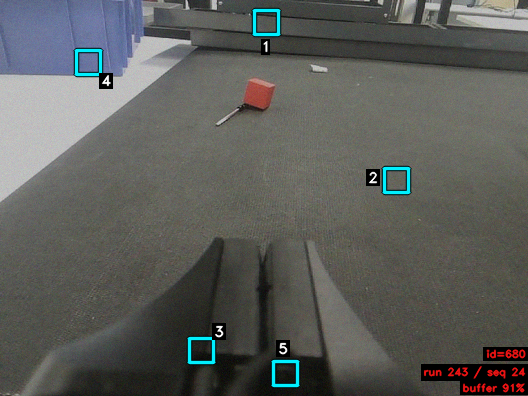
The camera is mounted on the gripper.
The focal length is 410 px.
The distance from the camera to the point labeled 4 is 33.4 inches.
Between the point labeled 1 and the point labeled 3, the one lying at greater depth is the point labeled 1.
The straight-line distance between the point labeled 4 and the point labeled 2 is 27.2 inches.
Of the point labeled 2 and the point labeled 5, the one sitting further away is the point labeled 2.
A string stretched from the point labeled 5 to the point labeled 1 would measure 39.5 inches.
